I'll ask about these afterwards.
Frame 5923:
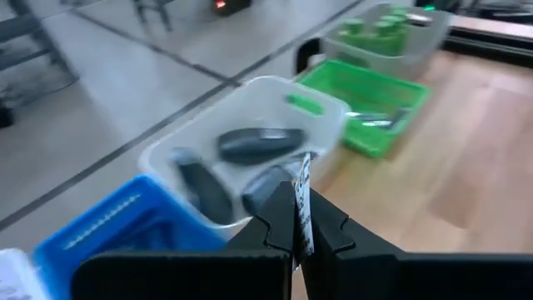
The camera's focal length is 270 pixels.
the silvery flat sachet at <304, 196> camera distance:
87mm
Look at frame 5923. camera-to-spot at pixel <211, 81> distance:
2250mm
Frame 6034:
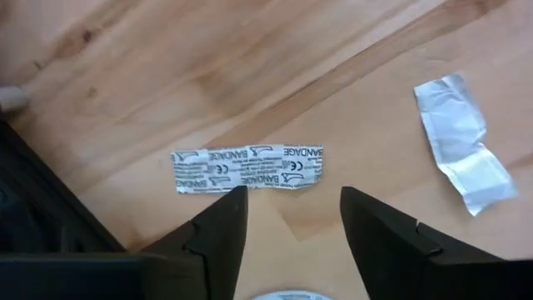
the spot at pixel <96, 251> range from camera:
165mm
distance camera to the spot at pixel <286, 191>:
169mm
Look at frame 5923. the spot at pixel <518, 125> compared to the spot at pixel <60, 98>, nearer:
The spot at pixel <518, 125>
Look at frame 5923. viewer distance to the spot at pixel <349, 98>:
432mm
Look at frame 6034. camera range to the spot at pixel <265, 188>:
168mm
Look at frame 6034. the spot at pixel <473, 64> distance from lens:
142mm
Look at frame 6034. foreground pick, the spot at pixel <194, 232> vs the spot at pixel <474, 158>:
The spot at pixel <194, 232>
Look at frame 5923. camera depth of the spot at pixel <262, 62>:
2427mm
